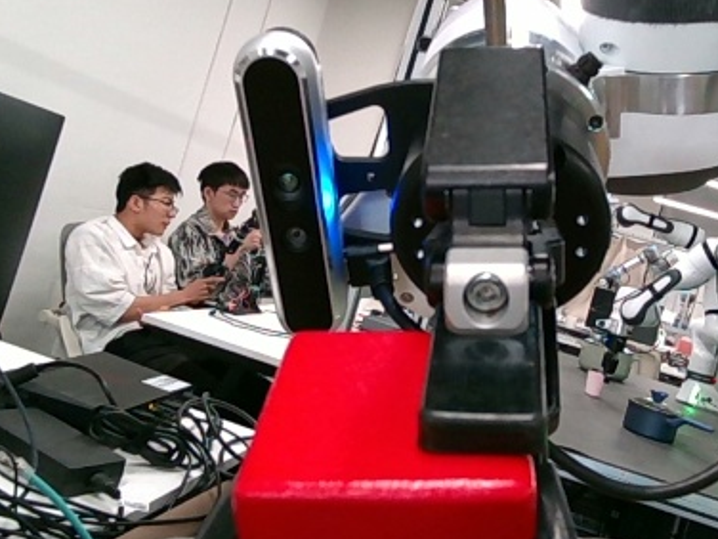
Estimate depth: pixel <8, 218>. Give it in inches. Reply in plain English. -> From the lens, pixel <8, 218> is about 39.5 in away.
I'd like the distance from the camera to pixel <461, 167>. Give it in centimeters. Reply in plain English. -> From the viewpoint of this photo, pixel <461, 167> is 15.2 cm away.
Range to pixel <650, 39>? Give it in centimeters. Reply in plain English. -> Pixel <650, 39> sits 30.5 cm from the camera.
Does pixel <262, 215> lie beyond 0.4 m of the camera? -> No
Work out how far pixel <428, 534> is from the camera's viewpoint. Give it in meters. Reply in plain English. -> Pixel <428, 534> lies at roughly 0.129 m from the camera.
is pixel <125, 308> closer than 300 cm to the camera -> Yes
